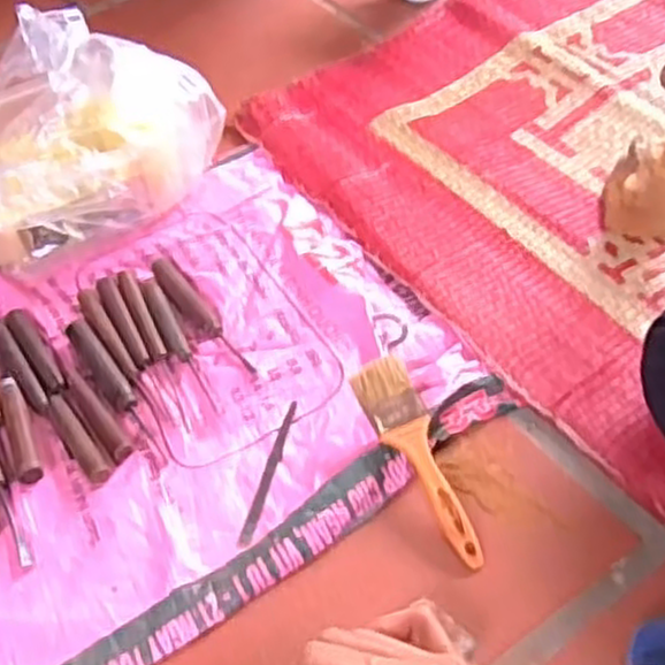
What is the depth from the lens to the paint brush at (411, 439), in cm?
71.4
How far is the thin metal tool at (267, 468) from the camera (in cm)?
74.5
